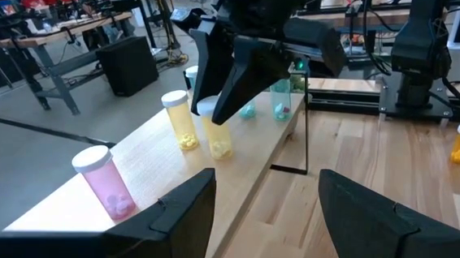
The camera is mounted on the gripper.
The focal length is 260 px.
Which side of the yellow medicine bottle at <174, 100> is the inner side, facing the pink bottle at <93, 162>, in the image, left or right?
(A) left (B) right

(A)

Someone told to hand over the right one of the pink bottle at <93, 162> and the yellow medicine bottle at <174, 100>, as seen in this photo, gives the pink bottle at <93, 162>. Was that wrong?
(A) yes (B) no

(A)

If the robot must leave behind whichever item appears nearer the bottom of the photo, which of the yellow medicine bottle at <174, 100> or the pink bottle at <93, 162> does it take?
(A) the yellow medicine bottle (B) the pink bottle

(A)

